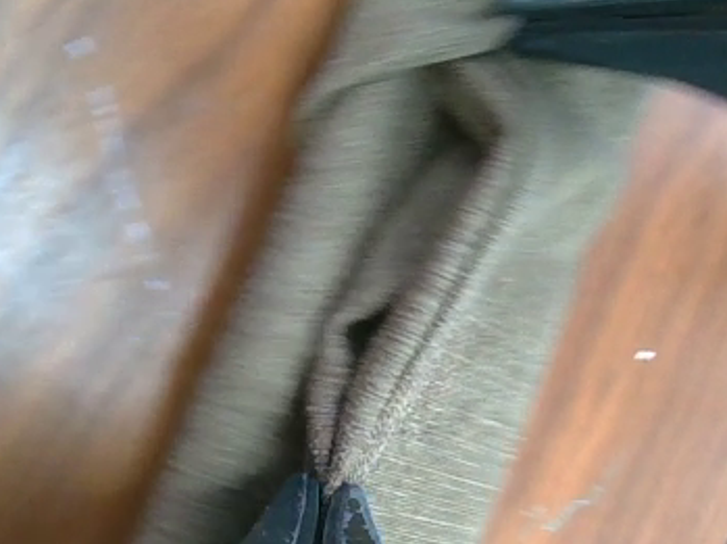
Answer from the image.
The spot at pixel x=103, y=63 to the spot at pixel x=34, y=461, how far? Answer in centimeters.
6.0

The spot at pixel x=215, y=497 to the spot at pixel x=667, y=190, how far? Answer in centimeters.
18.1

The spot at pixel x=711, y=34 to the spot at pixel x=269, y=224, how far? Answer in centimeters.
7.8

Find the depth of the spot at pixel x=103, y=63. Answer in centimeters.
12.2

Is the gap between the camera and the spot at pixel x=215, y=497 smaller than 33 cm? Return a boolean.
True

